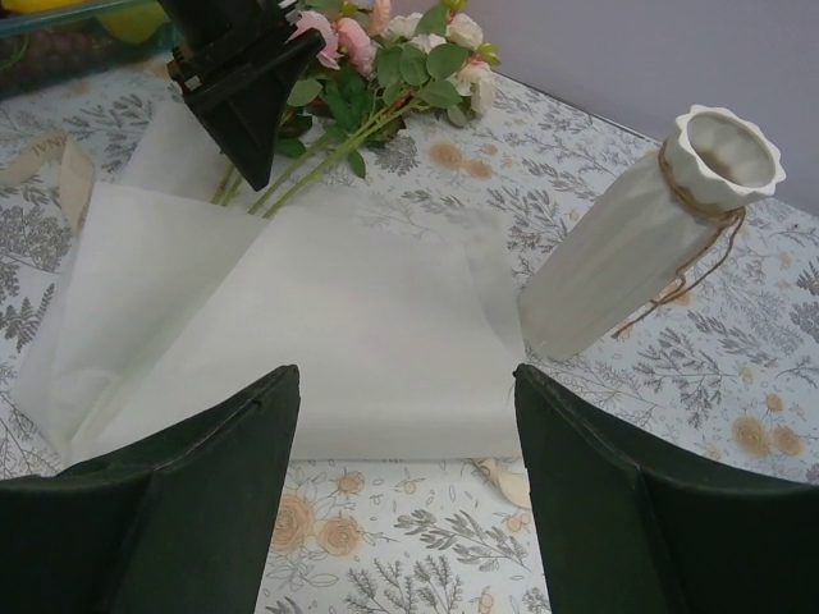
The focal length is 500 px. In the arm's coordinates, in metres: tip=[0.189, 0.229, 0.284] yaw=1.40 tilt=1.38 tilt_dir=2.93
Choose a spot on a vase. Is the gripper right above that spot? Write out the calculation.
Vase: at (641, 236)
Where the gripper would land: (343, 504)
Offset right in the picture ≈ 0.169 m
Offset up in the picture ≈ 0.143 m
Picture right, in the arm's axes = (cos(yaw), sin(yaw)) = (cos(1.40), sin(1.40)) = (0.170, 0.985)
Picture up, in the arm's axes = (-sin(yaw), cos(yaw)) = (-0.985, 0.170)
Move = offset right · picture right + offset up · picture up = 0.169 · (0.170, 0.985) + 0.143 · (-0.985, 0.170) = (-0.112, 0.191) m
New position = tip + move = (0.189, 0.229) + (-0.112, 0.191) = (0.077, 0.420) m
Distance to move = √((-0.112)² + 0.191²) = 0.221 m
Lined up (within 0.02 m)? 0.221 ≥ 0.02, so no
